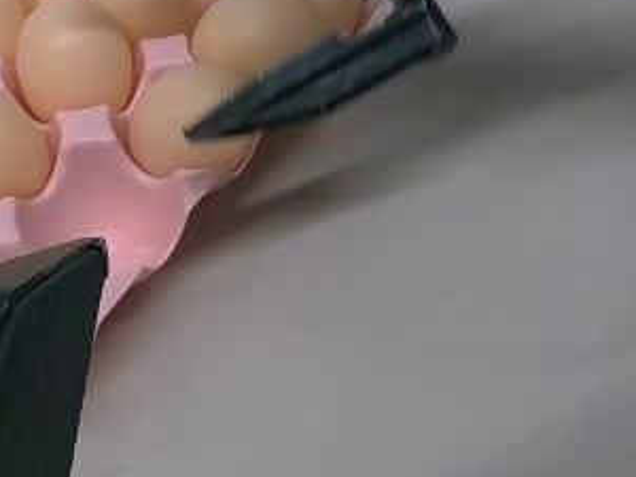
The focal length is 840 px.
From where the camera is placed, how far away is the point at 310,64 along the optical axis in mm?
247

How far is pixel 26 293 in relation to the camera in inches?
3.07

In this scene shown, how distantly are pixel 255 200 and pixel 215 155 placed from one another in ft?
0.145

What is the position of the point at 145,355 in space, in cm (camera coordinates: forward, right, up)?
(25.7, -5.3, -3.6)

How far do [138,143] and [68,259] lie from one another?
0.593 ft

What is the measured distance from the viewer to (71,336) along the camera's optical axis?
0.288ft

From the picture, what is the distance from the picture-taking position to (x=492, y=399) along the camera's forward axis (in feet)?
0.841

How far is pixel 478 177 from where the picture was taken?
0.317 meters

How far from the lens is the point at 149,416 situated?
0.244 m

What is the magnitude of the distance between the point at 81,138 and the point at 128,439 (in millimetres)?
93

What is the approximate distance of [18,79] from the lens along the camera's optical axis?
28.0 centimetres

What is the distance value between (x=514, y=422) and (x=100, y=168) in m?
0.150

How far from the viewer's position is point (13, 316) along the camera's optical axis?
7.4 centimetres

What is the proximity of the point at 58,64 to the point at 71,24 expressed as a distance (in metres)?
0.015

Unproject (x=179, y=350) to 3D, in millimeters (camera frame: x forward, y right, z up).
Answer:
(259, -43, -35)

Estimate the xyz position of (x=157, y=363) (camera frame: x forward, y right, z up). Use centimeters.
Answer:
(25.6, -4.9, -3.8)

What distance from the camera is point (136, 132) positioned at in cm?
26.6

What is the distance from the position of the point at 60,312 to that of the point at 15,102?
212mm
